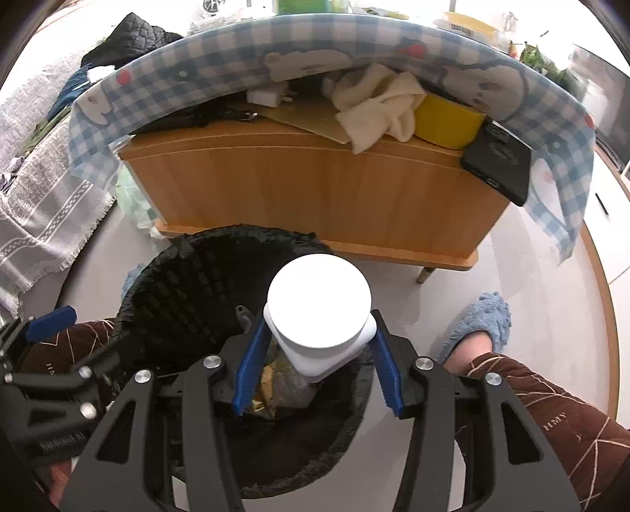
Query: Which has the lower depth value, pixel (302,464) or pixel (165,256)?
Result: Pixel (302,464).
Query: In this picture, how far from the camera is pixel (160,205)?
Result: 34.6 cm.
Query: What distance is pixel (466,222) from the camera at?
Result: 28.0 cm.
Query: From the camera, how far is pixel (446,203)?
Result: 26.2 cm.
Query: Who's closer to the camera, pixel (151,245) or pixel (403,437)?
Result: Pixel (403,437).
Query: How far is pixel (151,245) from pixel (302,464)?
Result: 65.8 cm.
